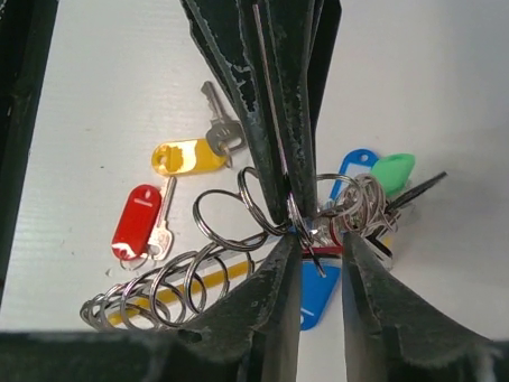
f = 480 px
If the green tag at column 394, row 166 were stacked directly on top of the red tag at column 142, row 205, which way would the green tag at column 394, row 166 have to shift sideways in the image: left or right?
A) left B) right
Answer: A) left
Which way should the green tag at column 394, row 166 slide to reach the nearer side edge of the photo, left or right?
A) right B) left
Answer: A) right
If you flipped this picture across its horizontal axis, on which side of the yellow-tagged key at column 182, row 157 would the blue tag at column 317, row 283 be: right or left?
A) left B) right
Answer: B) right
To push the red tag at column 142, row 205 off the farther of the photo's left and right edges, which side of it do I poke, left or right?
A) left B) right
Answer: A) left
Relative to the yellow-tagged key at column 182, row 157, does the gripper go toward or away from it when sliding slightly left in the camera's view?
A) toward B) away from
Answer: A) toward
